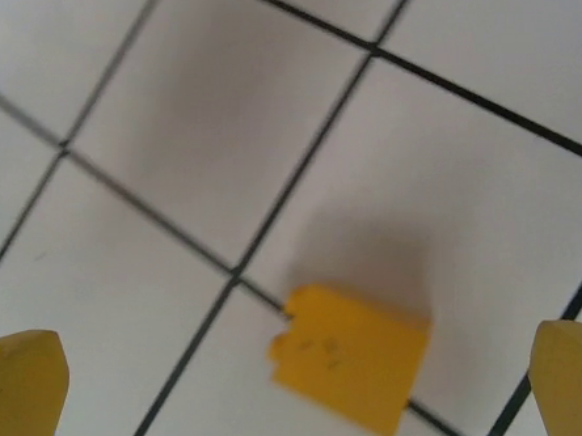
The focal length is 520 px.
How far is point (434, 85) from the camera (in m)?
0.18
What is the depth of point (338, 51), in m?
0.20
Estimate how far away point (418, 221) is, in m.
0.18
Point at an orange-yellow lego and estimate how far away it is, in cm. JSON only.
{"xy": [350, 354], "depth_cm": 14.9}
